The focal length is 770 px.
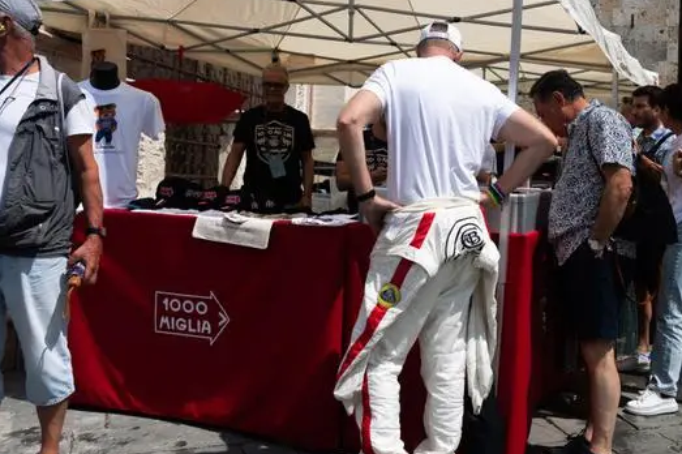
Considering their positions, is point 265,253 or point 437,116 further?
point 265,253

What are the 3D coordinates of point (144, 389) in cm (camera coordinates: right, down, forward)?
(-108, 89, 447)

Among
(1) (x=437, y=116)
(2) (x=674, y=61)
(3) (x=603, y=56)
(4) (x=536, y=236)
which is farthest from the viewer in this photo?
(2) (x=674, y=61)

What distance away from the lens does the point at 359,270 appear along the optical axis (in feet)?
12.6

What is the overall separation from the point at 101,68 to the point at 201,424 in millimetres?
2430

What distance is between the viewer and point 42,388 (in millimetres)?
3339

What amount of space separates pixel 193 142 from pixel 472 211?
23.9 ft

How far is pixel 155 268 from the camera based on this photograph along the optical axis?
4378mm

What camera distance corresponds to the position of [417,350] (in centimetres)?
376

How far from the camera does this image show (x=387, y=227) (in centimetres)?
318

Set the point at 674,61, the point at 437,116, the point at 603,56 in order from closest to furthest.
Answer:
1. the point at 437,116
2. the point at 603,56
3. the point at 674,61

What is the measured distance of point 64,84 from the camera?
11.0 feet

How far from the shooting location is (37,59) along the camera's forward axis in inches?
136

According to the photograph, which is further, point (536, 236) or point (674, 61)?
point (674, 61)

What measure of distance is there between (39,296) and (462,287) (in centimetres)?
173

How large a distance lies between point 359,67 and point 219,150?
9.39 ft

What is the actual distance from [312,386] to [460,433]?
0.90 m

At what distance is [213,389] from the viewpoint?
429cm

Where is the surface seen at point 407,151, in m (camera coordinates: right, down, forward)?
(0.27, -0.31, 3.16)

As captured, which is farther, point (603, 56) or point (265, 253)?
point (603, 56)

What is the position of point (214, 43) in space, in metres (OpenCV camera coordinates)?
(-1.21, -1.76, 7.41)

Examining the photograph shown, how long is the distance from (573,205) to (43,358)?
7.93ft

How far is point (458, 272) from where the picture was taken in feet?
10.4
